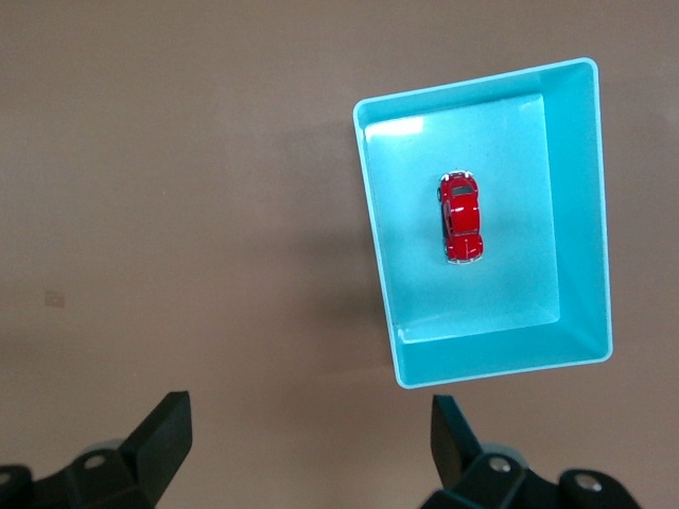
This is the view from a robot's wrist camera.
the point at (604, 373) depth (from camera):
552 millimeters
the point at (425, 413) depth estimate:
577 millimeters
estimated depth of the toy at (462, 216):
491 millimeters
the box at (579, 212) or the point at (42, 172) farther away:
The point at (42, 172)
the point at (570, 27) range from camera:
481 millimeters
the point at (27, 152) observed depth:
542 millimeters
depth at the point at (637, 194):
509 millimeters
